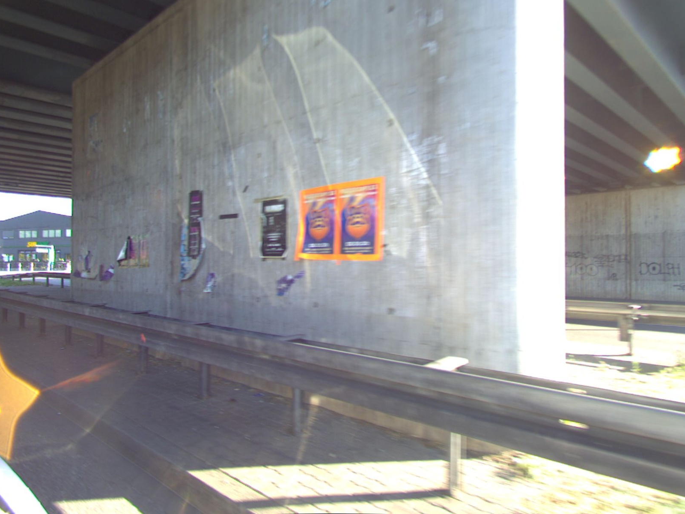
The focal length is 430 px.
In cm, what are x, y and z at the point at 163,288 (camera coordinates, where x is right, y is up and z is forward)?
(-239, -42, 568)

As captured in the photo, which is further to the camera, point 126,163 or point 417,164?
point 126,163

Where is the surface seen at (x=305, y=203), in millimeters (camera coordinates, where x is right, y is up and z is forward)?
(-351, 492, 4033)

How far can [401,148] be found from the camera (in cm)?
338

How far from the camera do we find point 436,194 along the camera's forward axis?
3189mm

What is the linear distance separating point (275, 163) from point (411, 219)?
5.64ft

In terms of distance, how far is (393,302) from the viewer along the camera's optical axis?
3.39m

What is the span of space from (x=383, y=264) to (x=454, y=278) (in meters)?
0.62

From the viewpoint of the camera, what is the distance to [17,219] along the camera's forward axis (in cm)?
6239

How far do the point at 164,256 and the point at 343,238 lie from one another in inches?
123

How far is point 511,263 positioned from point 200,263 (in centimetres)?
357

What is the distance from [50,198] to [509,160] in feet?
88.0

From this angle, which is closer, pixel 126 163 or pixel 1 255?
pixel 126 163

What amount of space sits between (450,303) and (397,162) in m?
1.15

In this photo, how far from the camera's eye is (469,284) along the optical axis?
3.02 meters

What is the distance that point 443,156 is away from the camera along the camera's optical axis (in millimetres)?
3149

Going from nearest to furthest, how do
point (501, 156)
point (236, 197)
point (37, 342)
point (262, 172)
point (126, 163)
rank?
1. point (501, 156)
2. point (262, 172)
3. point (236, 197)
4. point (126, 163)
5. point (37, 342)

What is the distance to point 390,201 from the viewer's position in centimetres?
343

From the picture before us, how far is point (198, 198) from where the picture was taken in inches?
205

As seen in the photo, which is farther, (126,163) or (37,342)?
(37,342)

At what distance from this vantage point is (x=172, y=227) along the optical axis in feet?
18.6

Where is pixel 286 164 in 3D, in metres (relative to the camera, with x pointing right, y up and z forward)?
(-0.56, 0.90, 4.23)

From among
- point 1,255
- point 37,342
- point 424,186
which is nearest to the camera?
point 424,186
